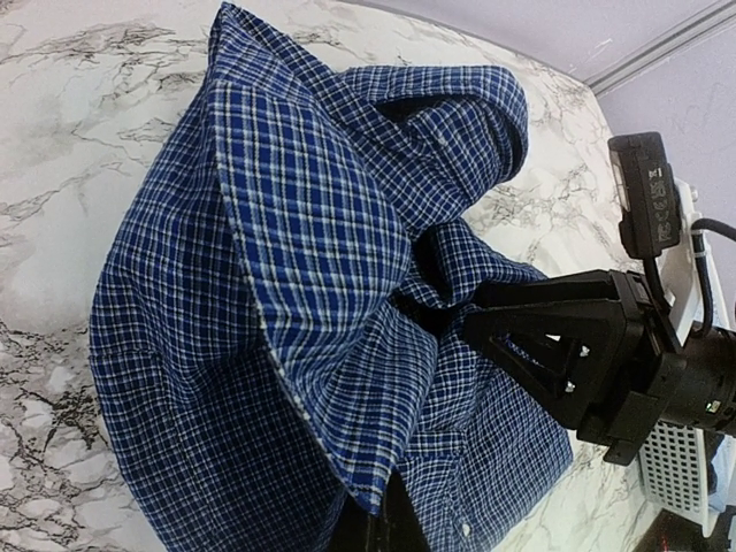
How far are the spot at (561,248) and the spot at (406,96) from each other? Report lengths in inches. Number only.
11.0
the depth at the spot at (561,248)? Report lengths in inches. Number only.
14.8
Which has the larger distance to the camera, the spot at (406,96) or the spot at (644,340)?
spot at (406,96)
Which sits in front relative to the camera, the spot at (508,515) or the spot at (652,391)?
spot at (652,391)
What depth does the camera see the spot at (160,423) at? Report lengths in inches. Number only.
6.3
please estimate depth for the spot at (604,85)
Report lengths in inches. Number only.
23.3
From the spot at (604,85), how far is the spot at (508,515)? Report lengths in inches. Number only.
29.1
